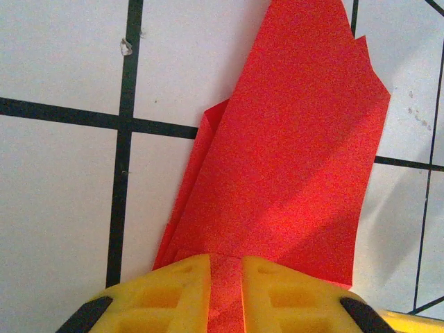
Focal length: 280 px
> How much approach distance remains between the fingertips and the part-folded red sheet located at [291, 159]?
~3.2 cm
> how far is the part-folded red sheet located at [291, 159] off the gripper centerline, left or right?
Right 2.7 cm
